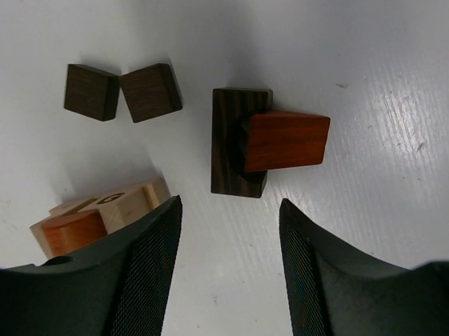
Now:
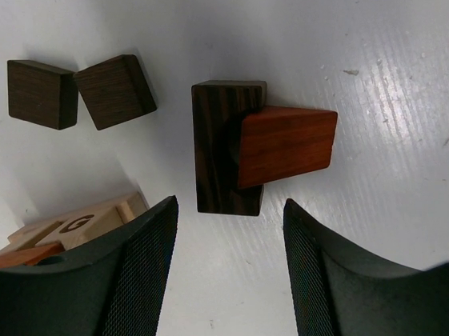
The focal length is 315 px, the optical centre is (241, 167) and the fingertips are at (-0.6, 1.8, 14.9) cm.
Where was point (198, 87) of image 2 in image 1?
[218, 90]
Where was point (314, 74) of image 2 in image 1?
[312, 86]
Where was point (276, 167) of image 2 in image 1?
[277, 158]
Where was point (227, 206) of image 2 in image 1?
[235, 188]
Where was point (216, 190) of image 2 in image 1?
[227, 174]
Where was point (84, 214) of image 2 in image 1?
[116, 193]
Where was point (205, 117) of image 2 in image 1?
[222, 114]
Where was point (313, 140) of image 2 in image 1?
[309, 138]
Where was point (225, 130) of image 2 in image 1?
[236, 125]
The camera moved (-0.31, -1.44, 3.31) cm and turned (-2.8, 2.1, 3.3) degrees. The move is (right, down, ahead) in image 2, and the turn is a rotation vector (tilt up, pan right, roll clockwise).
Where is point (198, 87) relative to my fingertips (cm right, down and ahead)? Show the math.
Match in image 1: (218, 90)
Lens distortion: small
Corrected for the turn = (218, 90) rotated by (2.8, -2.1, -3.3) degrees = (201, 75)
Disparity in y = 75 − 87 = -12 px
Pixels from centre = 75 − 167 = -92 px
Depth = (focal length × move down − pixels from centre × move ahead) ÷ disparity = (315 × (-1.44) − (-92) × 3.31) ÷ (-12) = (-453.6 − (-304.52)) ÷ (-12) = -149.08 ÷ (-12) = 12.4 cm
Right of the camera = (x − centre x) × depth ÷ focal length = (198 − 241) × 12.4 ÷ 315 = -1.7 cm
Down from the camera = (y − centre y) × depth ÷ focal length = (87 − 167) × 12.4 ÷ 315 = -3.1 cm
From the fingertips = (right, down, depth) − fingertips = (-1.7, -3.1, 12.4) − (-0.6, 1.8, 14.9) = (-1.1, -4.9, -2.5) cm
Would the fingertips close on that exact spot? no
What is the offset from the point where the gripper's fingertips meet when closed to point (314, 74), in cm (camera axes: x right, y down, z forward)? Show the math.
Match in image 1: (312, 86)
Lens distortion: small
Corrected for the turn = (312, 86) rotated by (2.8, -2.1, -3.3) degrees = (296, 66)
Disparity in x = 296 − 314 = -18 px
Pixels from centre = 296 − 241 = 55 px
Depth = (focal length × move right − pixels from centre × move ahead) ÷ disparity = (315 × (-0.31) − 55 × 3.31) ÷ (-18) = (-97.65 − 182.05) ÷ (-18) = -279.7 ÷ (-18) = 15.5 cm
Right of the camera = (x − centre x) × depth ÷ focal length = (314 − 241) × 15.5 ÷ 315 = 3.6 cm
Down from the camera = (y − centre y) × depth ÷ focal length = (74 − 167) × 15.5 ÷ 315 = -4.6 cm
From the fingertips = (right, down, depth) − fingertips = (3.6, -4.6, 15.5) − (-0.6, 1.8, 14.9) = (4.2, -6.4, 0.6) cm
Would the fingertips close on that exact spot? no
